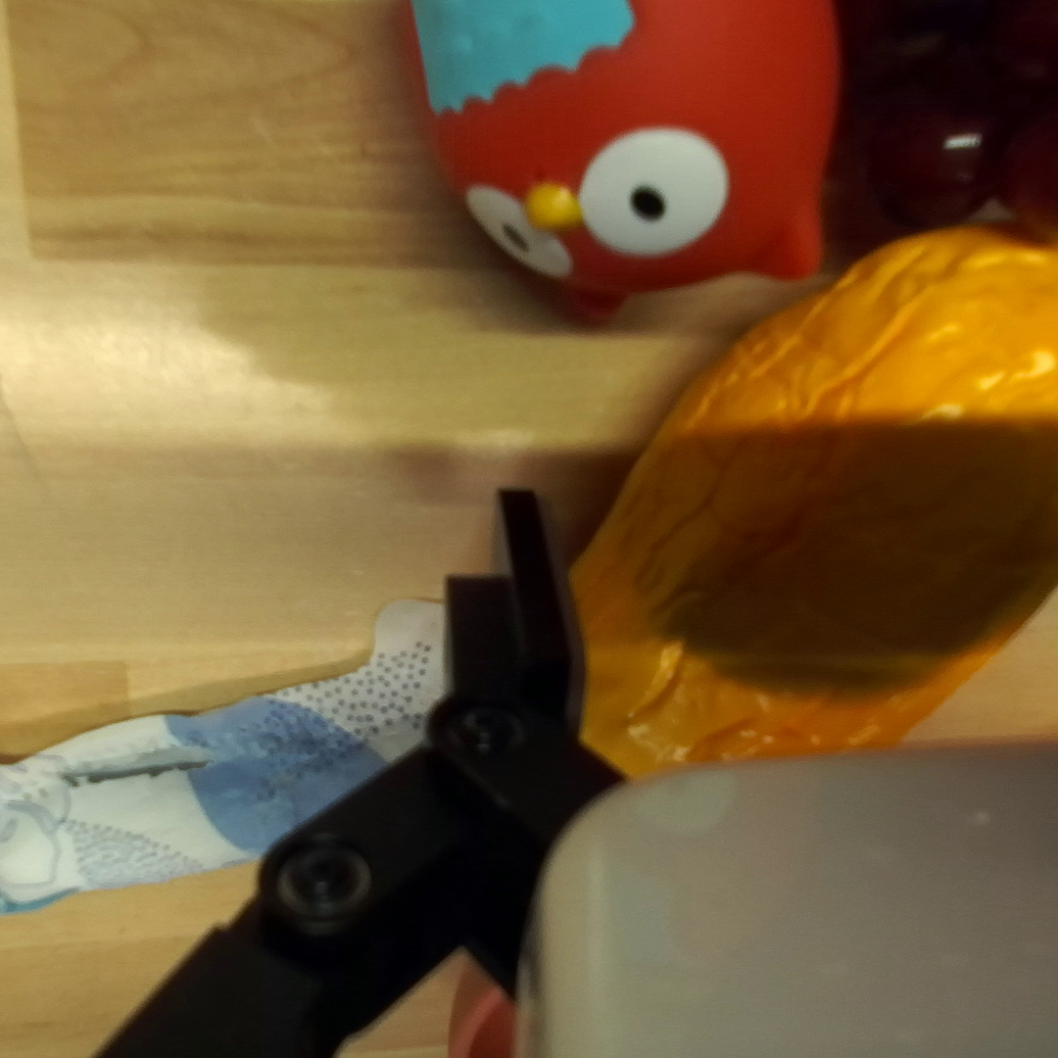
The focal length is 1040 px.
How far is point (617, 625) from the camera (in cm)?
15.2
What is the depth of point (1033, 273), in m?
0.131
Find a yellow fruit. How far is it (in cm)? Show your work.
Location: (864, 504)
Edge pixels: (726, 356), (995, 650)
Apparent size = sqrt((995 - 726)**2 + (650 - 356)**2) = 398 px
True size ~ 5.6 cm
Depth = focal length * true size / apparent size = 1040 * 5.6 / 398 = 14.6 cm
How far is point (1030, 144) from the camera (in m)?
0.125
